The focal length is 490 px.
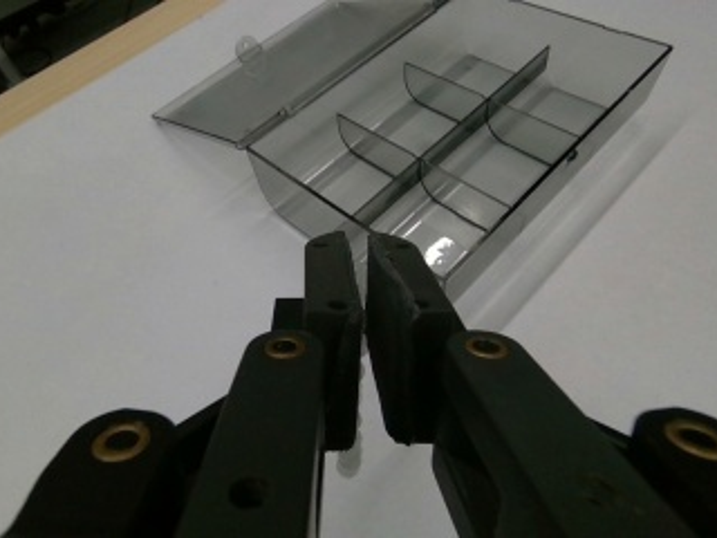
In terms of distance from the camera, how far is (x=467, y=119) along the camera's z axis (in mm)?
266

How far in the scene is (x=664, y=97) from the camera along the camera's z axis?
0.966 ft

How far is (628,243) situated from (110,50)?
43.5cm

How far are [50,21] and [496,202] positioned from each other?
192.6 cm

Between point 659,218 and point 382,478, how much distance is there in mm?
184

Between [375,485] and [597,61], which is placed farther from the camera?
[597,61]

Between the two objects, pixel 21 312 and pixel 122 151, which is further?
pixel 122 151

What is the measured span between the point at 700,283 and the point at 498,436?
216 mm

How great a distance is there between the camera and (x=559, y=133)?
0.253 m

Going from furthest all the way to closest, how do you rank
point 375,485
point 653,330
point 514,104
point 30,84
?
point 30,84 > point 514,104 > point 653,330 > point 375,485

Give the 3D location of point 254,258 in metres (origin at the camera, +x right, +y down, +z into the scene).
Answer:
(-0.056, -0.005, 0.256)

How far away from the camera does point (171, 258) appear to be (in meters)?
0.260

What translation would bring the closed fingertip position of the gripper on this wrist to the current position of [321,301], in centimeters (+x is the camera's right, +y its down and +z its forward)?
(-0.8, 0.4, -2.7)

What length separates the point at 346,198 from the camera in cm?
27.2

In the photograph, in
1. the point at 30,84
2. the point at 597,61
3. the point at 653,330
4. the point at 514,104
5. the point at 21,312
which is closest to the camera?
the point at 653,330

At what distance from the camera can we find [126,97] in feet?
1.138

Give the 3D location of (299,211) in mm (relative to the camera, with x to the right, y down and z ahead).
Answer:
(-30, -29, 245)

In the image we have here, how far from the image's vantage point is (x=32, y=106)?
1.254 feet

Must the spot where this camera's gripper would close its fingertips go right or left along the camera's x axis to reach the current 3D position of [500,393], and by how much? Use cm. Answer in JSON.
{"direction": "right", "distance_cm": 1.7}

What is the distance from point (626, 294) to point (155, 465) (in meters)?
0.224

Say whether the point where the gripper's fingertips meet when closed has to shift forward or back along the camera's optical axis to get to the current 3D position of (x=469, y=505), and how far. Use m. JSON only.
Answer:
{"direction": "back", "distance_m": 0.041}

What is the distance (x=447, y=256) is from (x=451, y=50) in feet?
0.541

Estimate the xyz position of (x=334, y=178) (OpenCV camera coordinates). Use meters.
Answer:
(-0.014, -0.052, 0.281)

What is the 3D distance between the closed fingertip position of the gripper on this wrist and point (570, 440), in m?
0.062

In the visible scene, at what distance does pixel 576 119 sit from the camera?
11.38 inches

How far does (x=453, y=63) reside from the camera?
0.329 metres
